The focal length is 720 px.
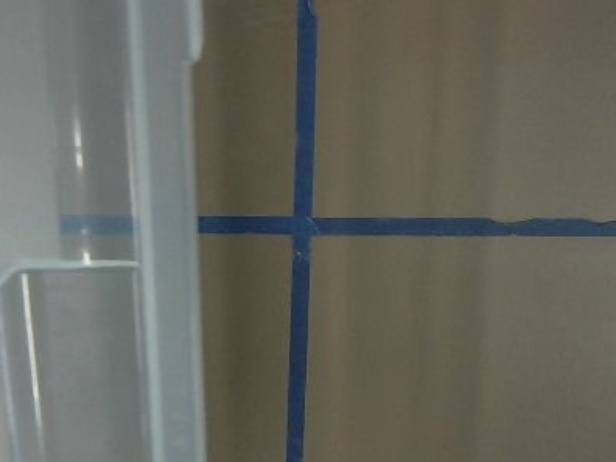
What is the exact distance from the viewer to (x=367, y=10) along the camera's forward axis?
1.191 feet

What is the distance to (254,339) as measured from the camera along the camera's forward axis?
40.5 cm

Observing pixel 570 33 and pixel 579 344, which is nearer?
pixel 570 33

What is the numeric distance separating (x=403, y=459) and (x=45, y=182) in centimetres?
25.8

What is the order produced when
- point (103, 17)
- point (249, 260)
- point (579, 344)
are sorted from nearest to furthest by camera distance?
point (103, 17) < point (249, 260) < point (579, 344)

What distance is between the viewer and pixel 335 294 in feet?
1.32

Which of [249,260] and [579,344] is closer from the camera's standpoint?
[249,260]

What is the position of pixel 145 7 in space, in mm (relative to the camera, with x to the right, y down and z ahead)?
(-42, -58, 186)

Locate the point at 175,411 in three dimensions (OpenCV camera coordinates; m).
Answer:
(-0.039, 0.053, 0.214)

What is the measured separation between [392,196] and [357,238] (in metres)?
0.03

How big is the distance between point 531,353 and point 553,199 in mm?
92

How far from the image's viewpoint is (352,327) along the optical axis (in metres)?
0.41

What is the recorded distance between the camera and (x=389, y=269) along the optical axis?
401 millimetres

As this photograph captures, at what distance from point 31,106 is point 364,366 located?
0.23m

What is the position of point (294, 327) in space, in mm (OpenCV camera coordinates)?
(-7, 54, 405)

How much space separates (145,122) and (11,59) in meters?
0.20

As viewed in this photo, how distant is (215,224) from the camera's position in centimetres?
38.6

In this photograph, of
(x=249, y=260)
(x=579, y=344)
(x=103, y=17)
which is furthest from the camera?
(x=579, y=344)

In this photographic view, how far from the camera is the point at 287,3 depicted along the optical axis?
0.36 m

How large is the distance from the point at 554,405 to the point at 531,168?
0.478 feet

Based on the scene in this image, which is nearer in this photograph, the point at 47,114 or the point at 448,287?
the point at 47,114

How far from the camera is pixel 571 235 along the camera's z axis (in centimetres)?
40.4

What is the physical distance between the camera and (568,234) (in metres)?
0.40
